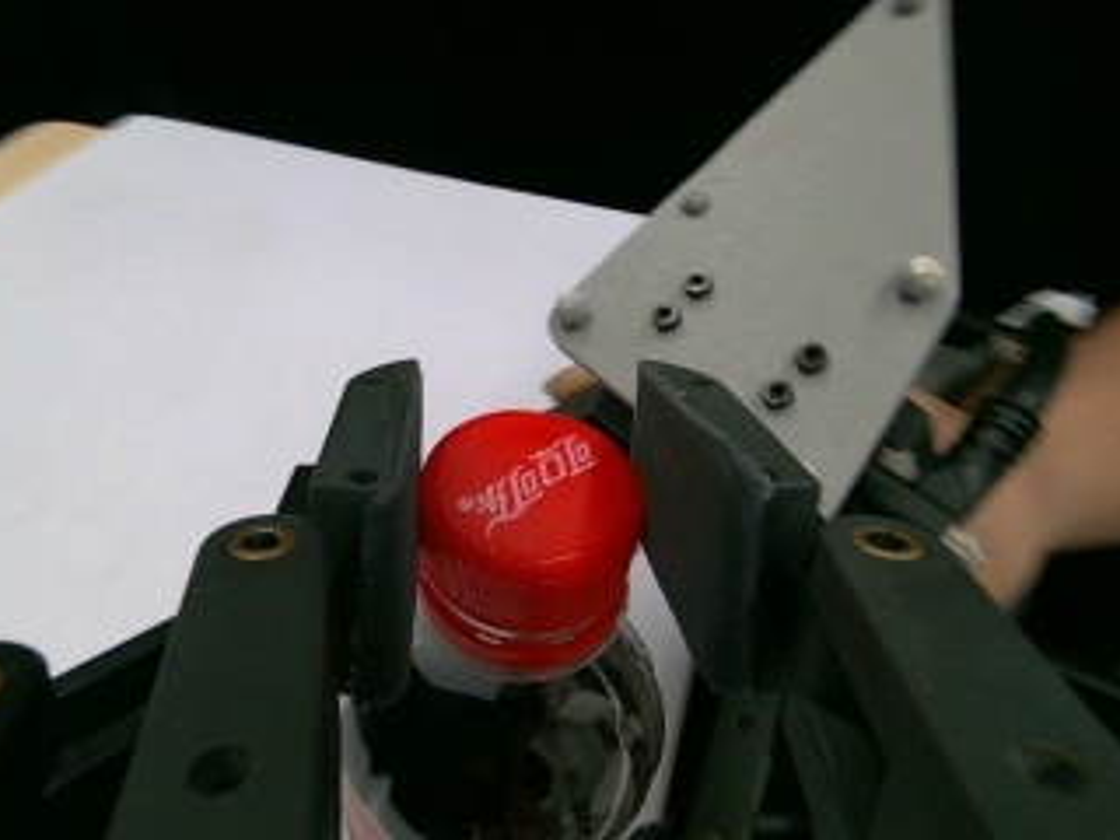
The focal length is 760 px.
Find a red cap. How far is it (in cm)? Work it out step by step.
Pixel: (530, 488)
Edge pixels: (532, 414), (532, 670)
Size in pixels = 670 - 414 = 256 px
True size ≈ 3.3 cm
Depth = focal length × true size / size in pixels = 760 × 3.3 / 256 = 9.8 cm
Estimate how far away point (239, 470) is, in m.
0.365
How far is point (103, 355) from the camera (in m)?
0.413
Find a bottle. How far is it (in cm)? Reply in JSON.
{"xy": [435, 778], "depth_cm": 10.3}
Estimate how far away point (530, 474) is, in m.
0.097
